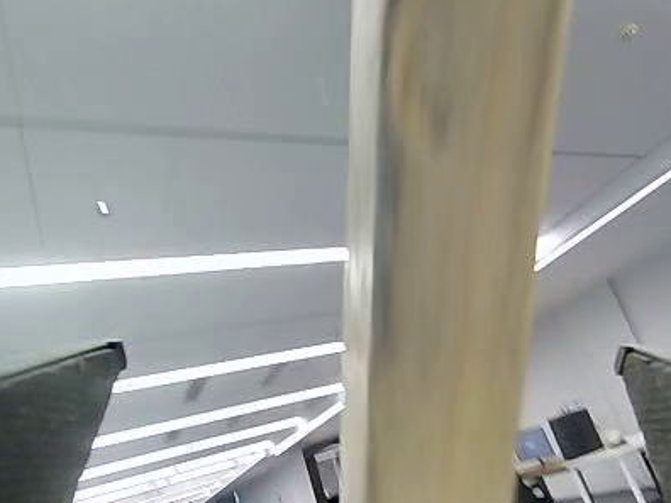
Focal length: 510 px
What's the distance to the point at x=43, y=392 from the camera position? About 7.5 centimeters.
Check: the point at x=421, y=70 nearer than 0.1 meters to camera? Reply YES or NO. YES
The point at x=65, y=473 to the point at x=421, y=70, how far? Straight line: 7.5 centimeters.
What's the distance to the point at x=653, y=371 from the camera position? About 7.9 centimeters from the camera.
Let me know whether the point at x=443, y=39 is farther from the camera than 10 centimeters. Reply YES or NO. NO
